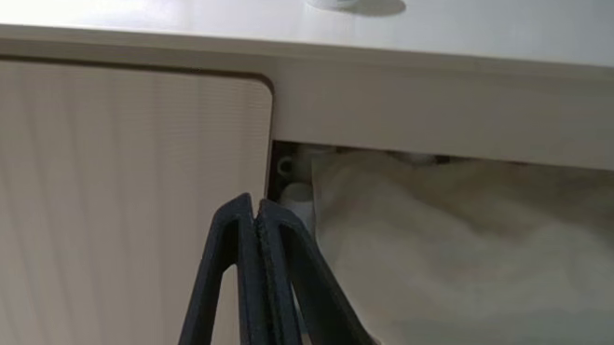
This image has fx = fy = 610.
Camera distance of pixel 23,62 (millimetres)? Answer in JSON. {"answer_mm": 555}
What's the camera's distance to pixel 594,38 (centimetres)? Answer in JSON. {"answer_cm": 61.9}
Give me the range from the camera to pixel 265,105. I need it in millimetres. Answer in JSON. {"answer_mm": 584}
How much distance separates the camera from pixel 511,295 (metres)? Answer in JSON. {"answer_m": 0.857}
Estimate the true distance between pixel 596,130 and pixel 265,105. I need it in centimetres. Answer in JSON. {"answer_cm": 30.0}
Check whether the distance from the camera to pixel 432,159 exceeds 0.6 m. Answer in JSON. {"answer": true}
